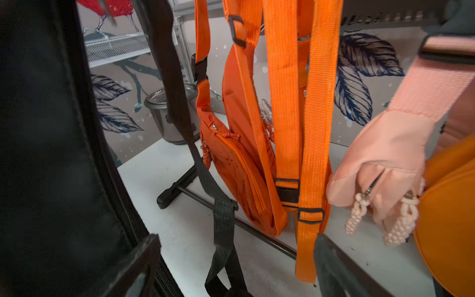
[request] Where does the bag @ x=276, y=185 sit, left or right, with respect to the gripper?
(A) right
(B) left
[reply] A
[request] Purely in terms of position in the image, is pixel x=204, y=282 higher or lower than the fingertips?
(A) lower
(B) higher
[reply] A
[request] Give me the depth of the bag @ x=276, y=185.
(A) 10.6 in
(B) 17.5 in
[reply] A
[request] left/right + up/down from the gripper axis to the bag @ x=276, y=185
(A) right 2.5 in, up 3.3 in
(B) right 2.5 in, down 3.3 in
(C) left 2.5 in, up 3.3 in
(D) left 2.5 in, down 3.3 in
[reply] B
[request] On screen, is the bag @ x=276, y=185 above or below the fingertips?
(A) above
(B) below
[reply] A
